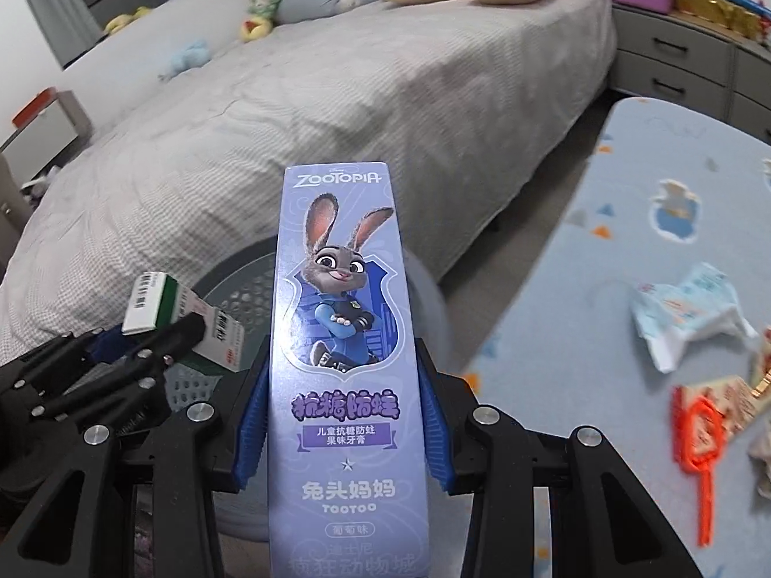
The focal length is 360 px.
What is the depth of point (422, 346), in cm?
10.8
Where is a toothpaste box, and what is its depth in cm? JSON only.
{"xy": [348, 477], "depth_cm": 8.2}
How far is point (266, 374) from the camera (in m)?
0.10
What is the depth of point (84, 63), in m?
1.18
